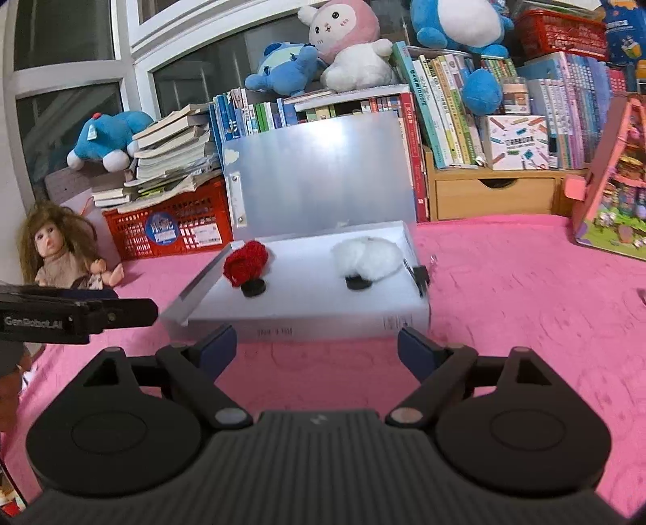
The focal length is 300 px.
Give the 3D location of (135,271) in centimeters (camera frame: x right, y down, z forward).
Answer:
(-41.1, 3.0, 57.9)

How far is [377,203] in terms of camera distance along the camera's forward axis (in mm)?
488

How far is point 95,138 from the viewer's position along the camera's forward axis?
455mm

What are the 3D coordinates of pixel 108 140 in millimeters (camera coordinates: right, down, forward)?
(-465, -257, 501)

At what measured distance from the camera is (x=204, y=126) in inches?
20.05

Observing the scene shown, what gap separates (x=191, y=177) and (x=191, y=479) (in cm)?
48.3

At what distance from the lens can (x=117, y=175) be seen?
554mm

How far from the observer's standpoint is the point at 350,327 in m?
0.277

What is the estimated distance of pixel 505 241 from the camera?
399 millimetres

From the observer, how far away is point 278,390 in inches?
9.59

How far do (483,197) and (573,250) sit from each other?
0.601ft

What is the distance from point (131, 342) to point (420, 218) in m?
0.496

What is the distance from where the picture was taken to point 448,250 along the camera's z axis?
41.2 centimetres

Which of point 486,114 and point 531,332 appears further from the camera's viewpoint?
point 486,114

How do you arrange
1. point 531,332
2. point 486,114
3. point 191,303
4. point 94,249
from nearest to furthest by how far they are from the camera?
point 531,332, point 191,303, point 486,114, point 94,249

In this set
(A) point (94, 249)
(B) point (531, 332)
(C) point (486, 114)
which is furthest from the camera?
(A) point (94, 249)

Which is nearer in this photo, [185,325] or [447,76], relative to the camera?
[185,325]

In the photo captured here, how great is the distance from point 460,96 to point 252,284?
482mm

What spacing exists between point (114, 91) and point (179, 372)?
3.183ft

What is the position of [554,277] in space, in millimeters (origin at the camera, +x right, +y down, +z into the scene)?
(294, 25, 293)

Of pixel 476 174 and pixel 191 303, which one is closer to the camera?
pixel 191 303

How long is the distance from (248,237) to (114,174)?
384mm

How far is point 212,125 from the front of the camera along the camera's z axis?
0.515 metres
